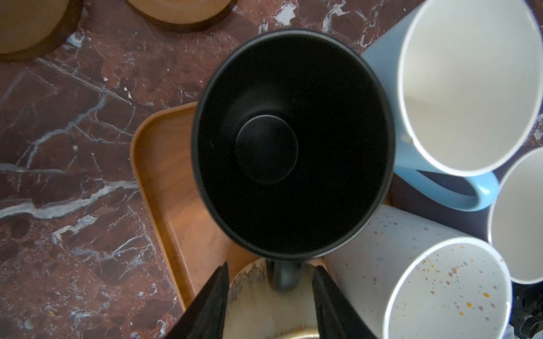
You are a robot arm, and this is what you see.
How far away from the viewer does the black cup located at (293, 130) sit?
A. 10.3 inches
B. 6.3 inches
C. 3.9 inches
B
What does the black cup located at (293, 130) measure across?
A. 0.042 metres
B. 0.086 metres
B
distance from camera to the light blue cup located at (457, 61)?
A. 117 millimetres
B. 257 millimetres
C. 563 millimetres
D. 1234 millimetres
A
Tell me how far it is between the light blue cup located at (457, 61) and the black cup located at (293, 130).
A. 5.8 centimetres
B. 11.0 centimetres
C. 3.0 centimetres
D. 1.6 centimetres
B
